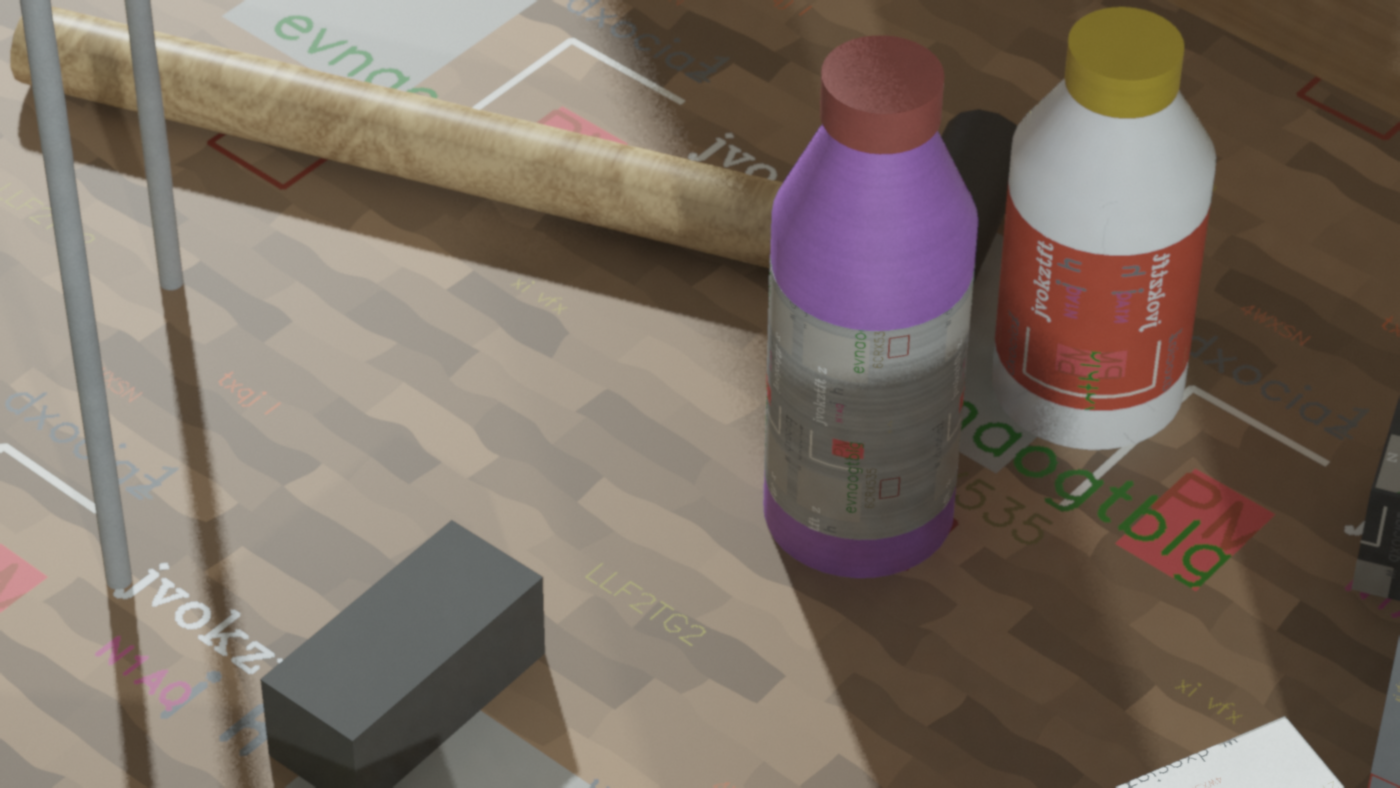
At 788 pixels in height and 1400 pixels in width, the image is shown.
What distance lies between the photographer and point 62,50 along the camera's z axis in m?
1.13

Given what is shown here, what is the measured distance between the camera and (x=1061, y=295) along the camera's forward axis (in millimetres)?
1009

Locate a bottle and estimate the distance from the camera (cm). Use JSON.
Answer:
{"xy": [1104, 240], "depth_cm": 99.1}

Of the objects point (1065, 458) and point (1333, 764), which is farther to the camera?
point (1065, 458)

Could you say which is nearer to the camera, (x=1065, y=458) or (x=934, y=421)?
(x=934, y=421)

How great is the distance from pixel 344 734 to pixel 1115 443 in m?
0.24

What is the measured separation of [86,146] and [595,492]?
211mm

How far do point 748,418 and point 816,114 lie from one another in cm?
13.3

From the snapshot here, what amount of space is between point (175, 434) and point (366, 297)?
75 mm

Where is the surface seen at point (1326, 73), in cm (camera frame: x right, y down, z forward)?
(20.5, -10.5, 123.4)

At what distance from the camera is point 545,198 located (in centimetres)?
109.7

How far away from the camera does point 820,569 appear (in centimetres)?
101.1

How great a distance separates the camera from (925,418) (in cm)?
97.3

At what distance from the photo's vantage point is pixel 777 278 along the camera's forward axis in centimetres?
95.6

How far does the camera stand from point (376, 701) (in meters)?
0.94

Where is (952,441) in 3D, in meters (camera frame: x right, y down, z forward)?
(0.066, 0.013, 0.992)

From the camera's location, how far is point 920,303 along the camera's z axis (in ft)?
3.09

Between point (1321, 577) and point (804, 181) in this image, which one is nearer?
point (804, 181)
